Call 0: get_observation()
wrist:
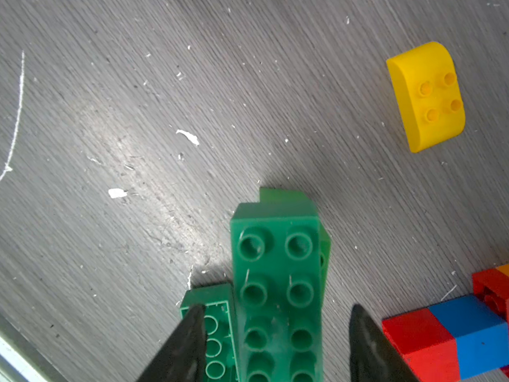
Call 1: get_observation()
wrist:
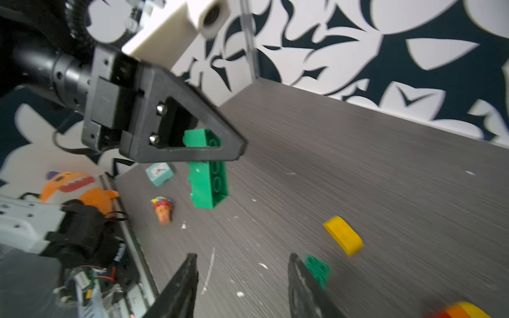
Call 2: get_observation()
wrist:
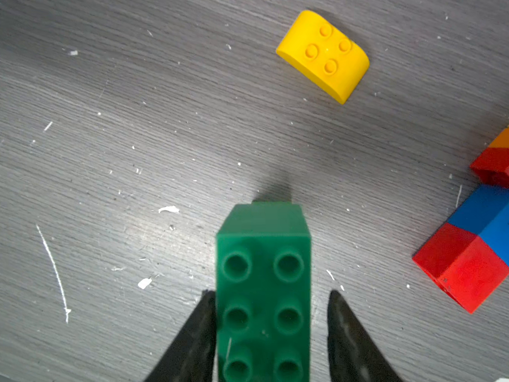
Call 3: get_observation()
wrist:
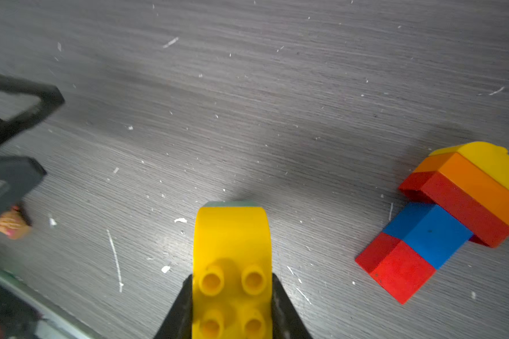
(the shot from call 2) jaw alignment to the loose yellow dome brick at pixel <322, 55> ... 0.03 metres to the right and 0.07 metres up
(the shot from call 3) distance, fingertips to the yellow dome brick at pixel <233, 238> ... 0.03 metres
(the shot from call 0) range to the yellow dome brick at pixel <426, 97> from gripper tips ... 0.15 metres
